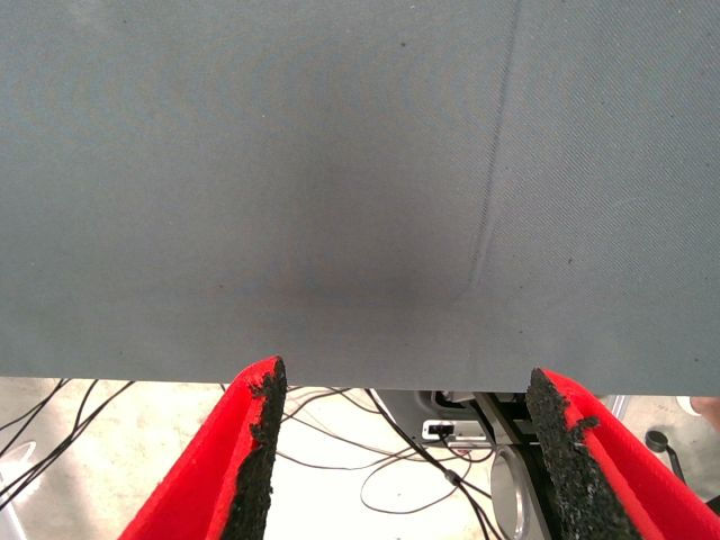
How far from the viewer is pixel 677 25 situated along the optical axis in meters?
0.18

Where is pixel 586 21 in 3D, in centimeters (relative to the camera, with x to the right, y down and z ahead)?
(8.8, -10.2, 17.4)

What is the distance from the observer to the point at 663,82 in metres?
0.18

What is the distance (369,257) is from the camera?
0.22m

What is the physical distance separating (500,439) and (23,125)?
2.196 ft

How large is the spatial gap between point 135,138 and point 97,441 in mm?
1576

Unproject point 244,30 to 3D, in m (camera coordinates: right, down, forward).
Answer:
(-0.049, -0.097, 0.173)

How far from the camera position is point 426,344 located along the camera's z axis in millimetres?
240

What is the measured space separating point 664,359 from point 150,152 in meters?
0.29

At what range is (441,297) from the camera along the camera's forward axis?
0.23 m

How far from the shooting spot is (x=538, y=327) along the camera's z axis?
0.24m

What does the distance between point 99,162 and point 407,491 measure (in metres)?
1.60

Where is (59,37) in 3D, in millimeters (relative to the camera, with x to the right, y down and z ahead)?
(-124, -95, 173)

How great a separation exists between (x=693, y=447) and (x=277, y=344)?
5.754 ft

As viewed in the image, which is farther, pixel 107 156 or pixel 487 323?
pixel 487 323

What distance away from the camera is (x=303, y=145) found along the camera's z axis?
193 mm

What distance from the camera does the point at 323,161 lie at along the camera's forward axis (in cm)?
19.6

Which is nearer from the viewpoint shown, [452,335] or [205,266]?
[205,266]

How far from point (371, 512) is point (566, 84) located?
5.577 feet

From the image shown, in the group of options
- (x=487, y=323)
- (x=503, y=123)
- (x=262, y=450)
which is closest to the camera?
(x=262, y=450)

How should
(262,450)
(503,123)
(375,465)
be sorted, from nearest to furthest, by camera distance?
1. (262,450)
2. (503,123)
3. (375,465)

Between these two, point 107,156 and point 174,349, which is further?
point 174,349

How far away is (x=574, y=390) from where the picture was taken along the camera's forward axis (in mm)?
84
